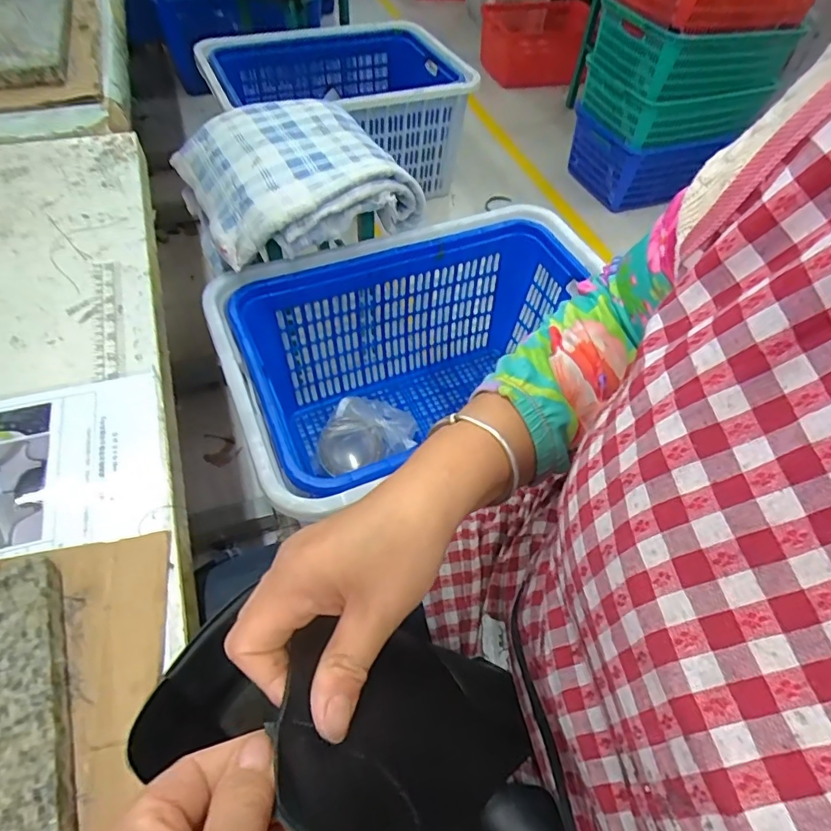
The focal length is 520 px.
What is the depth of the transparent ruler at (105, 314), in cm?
48.3
